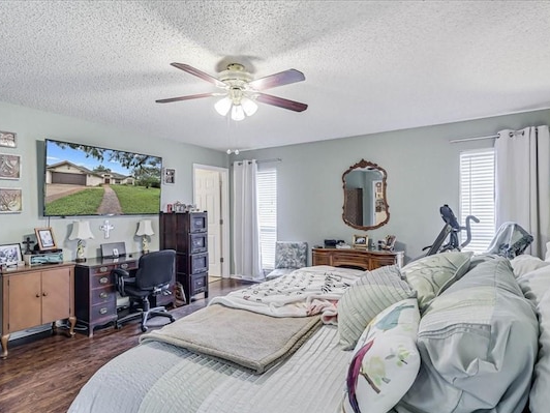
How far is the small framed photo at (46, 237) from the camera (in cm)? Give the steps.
Edge pixels: (43, 227), (48, 250)
True size ≈ 26.7 cm
Size in pixels = sqrt((48 - 43)^2 + (250 - 227)^2) = 24 px
Focal length ≈ 320 px
Distance from the camera = focal length * true size / size in pixels = 320 * 26.7 / 24 = 356.0 cm
